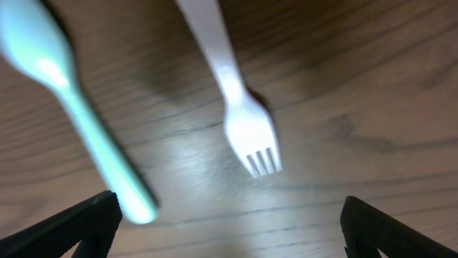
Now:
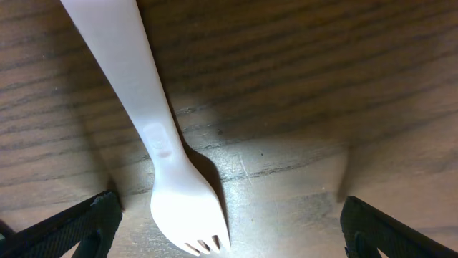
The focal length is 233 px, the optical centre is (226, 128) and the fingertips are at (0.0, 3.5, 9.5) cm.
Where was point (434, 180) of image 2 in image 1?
[428, 97]
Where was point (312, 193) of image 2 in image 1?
[335, 114]
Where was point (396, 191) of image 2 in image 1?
[399, 108]
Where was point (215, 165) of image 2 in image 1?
[268, 98]
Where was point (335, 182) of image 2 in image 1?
[352, 104]
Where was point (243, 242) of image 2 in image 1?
[291, 162]
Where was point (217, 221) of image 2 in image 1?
[272, 140]
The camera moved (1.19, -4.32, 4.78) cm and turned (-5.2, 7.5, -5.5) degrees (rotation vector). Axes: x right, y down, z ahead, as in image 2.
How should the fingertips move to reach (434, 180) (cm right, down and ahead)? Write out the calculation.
Same point in image 1: (428, 97)
Lens distortion: small
Without the rotation = (428, 97) rotated by (5.2, -7.5, 5.5) degrees = (384, 96)
Shift in y = 96 − 180 = -84 px
Pixels from centre = 96 − 128 = -32 px
Depth = (focal length × move down − pixels from centre × move ahead) / shift = (233 × (-4.32) − (-32) × 4.78) / (-84) = (-1006.56 − (-152.96)) / (-84) = -853.6 / (-84) = 10.2 cm
Right of the camera = (x − centre x) × depth / focal length = (434 − 226) × 10.2 / 233 = 9.1 cm
Down from the camera = (y − centre y) × depth / focal length = (180 − 128) × 10.2 / 233 = 2.3 cm
Offset = (right, down, depth) − fingertips = (9.1, 2.3, 10.2) − (0.0, 3.5, 9.5) = (9.1, -1.2, 0.7) cm
Between the fingers? no
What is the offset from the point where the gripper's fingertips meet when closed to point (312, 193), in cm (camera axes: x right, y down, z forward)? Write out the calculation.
Same point in image 1: (335, 114)
Lens distortion: small
Without the rotation = (335, 114) rotated by (5.2, -7.5, 5.5) degrees = (302, 103)
Shift in y = 103 − 193 = -90 px
Pixels from centre = 103 − 128 = -25 px
Depth = (focal length × move down − pixels from centre × move ahead) / shift = (233 × (-4.32) − (-25) × 4.78) / (-90) = (-1006.56 − (-119.5)) / (-90) = -887.06 / (-90) = 9.9 cm
Right of the camera = (x − centre x) × depth / focal length = (312 − 226) × 9.9 / 233 = 3.7 cm
Down from the camera = (y − centre y) × depth / focal length = (193 − 128) × 9.9 / 233 = 2.8 cm
Offset = (right, down, depth) − fingertips = (3.7, 2.8, 9.9) − (0.0, 3.5, 9.5) = (3.7, -0.7, 0.4) cm
Between the fingers? maybe
